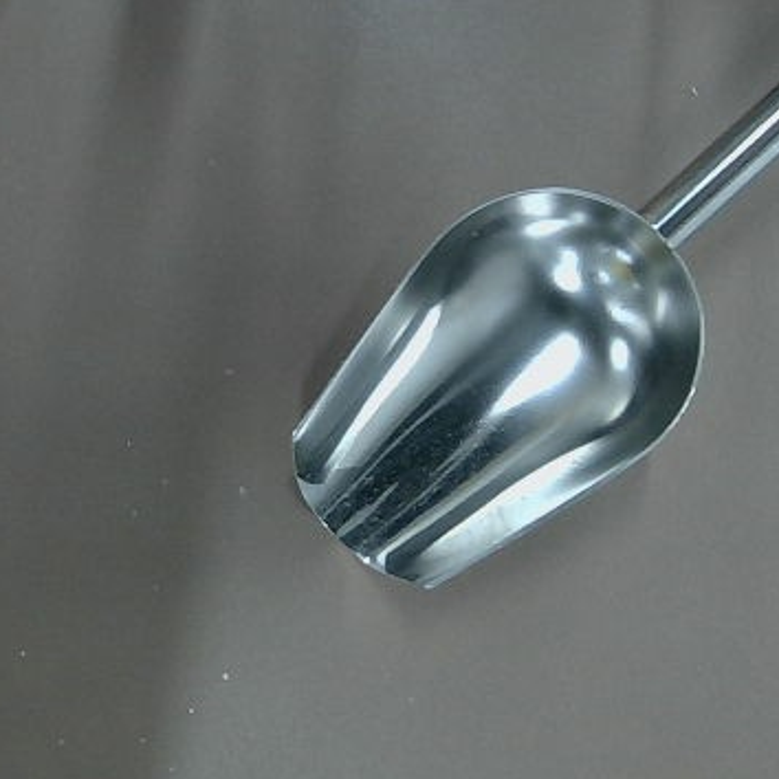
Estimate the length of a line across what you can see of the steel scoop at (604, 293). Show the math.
True size ≈ 8.6 cm
Endpoints: (538, 190), (680, 412)
Apparent size = √((680 - 538)² + (412 - 190)²) = 264 px
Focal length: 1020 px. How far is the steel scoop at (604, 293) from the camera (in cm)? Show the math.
Distance = focal length × true size / apparent size = 1020 × 8.6 / 264 = 33.2 cm
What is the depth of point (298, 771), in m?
0.350
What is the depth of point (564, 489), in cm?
33.9
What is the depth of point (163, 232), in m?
0.371
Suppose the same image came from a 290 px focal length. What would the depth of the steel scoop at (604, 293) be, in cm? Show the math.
Distance = focal length × true size / apparent size = 290 × 8.6 / 264 = 9.4 cm
